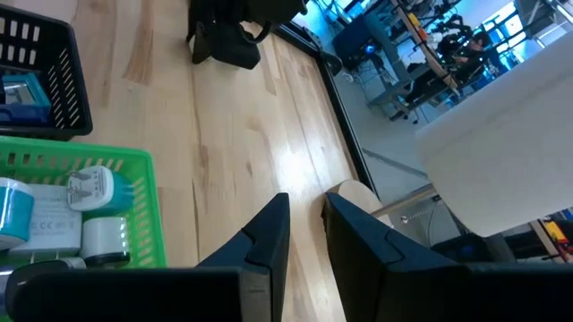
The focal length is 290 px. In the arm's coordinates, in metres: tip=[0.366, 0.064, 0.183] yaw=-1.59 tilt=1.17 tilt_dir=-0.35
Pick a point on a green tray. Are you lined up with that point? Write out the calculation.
Green tray: pixel (147, 179)
Where the gripper would land if lowered straight down: (144, 310)
Offset right in the picture ≈ -0.040 m
Offset up in the picture ≈ 0.078 m
Picture right, in the arm's axes = (cos(yaw), sin(yaw)) = (cos(-1.59), sin(-1.59)) = (-0.019, -1.000)
Picture up, in the arm's axes = (-sin(yaw), cos(yaw)) = (1.000, -0.019)
Move = offset right · picture right + offset up · picture up = -0.040 · (-0.019, -1.000) + 0.078 · (1.000, -0.019) = (0.079, 0.039) m
Target = tip + move = (0.366, 0.064) + (0.079, 0.039) = (0.445, 0.103) m
Length of the move = √(0.079² + 0.039²) = 0.088 m
Lined up (within 0.02 m)? 0.088 ≥ 0.02, so no
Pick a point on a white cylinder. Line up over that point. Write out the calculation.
White cylinder: pixel (510, 142)
Where the gripper would land if lowered straight down: (144, 310)
Offset right in the picture ≈ 0.235 m
Offset up in the picture ≈ 0.138 m
Picture right, in the arm's axes = (cos(yaw), sin(yaw)) = (cos(-1.59), sin(-1.59)) = (-0.019, -1.000)
Picture up, in the arm's axes = (-sin(yaw), cos(yaw)) = (1.000, -0.019)
Move = offset right · picture right + offset up · picture up = 0.235 · (-0.019, -1.000) + 0.138 · (1.000, -0.019) = (0.134, -0.238) m
Target = tip + move = (0.366, 0.064) + (0.134, -0.238) = (0.500, -0.174) m
Length of the move = √(0.134² + (-0.238)²) = 0.273 m
Lined up before the move (within 0.02 m)? 0.273 ≥ 0.02, so no
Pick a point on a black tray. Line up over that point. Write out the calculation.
Black tray: pixel (54, 80)
Where the gripper would land if lowered straight down: (144, 310)
Offset right in the picture ≈ -0.134 m
Offset up in the picture ≈ 0.155 m
Picture right, in the arm's axes = (cos(yaw), sin(yaw)) = (cos(-1.59), sin(-1.59)) = (-0.019, -1.000)
Picture up, in the arm's axes = (-sin(yaw), cos(yaw)) = (1.000, -0.019)
Move = offset right · picture right + offset up · picture up = -0.134 · (-0.019, -1.000) + 0.155 · (1.000, -0.019) = (0.158, 0.131) m
Target = tip + move = (0.366, 0.064) + (0.158, 0.131) = (0.524, 0.195) m
Length of the move = √(0.158² + 0.131²) = 0.205 m
Lined up before the move (within 0.02 m)? 0.205 ≥ 0.02, so no
